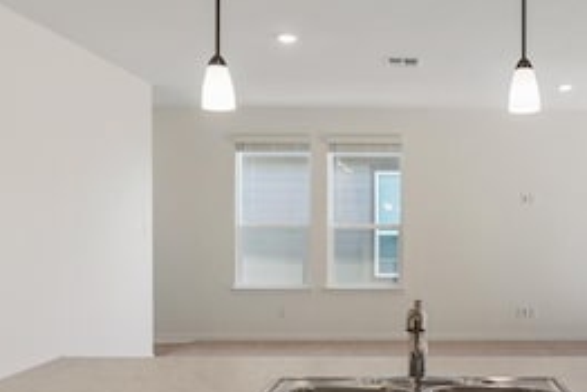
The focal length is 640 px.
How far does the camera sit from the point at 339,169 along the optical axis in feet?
23.1

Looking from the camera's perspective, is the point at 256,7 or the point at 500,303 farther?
the point at 500,303

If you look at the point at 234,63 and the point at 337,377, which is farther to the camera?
the point at 234,63

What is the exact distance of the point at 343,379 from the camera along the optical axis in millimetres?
1906

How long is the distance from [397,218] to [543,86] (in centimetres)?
218

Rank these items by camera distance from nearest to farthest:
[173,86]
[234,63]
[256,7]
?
[256,7]
[234,63]
[173,86]

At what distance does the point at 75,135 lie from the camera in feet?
16.3

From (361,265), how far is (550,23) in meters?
3.74

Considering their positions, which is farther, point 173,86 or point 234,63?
point 173,86

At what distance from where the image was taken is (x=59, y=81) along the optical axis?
4829mm

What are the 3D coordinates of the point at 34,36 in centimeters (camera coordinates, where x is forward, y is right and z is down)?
(458, -156, -98)

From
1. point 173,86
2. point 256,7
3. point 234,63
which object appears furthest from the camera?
point 173,86

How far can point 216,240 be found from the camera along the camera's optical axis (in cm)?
718

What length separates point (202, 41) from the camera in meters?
4.74

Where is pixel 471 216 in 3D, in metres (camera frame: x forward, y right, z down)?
(6.70, 1.95, 0.22)

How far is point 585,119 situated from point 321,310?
11.6 ft

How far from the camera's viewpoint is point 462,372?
194 centimetres

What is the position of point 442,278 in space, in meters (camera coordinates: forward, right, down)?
(6.72, 1.63, 0.90)

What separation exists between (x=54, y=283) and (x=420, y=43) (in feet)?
9.65

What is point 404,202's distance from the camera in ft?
22.3

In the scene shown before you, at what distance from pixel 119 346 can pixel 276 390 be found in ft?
12.8

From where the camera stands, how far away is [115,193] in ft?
17.9

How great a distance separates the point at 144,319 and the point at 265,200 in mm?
1926
